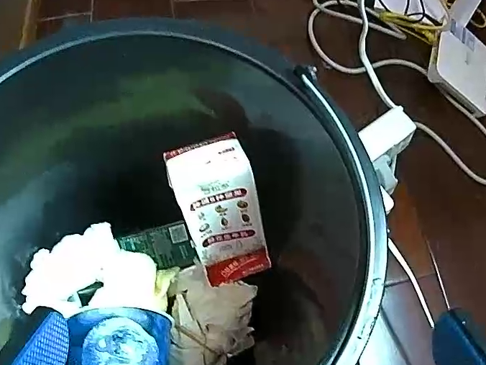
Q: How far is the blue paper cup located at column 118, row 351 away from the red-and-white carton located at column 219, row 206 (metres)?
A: They're about 0.115 m apart.
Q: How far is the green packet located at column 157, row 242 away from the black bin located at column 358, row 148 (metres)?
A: They're about 0.220 m apart.
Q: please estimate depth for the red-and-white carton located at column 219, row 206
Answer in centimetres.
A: About 28.8 cm from the camera.
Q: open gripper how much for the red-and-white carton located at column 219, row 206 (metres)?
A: I'd estimate 0.051 m.
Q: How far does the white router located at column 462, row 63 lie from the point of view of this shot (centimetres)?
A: Its depth is about 56.9 cm.
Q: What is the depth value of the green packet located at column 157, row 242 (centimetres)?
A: 37.7 cm.
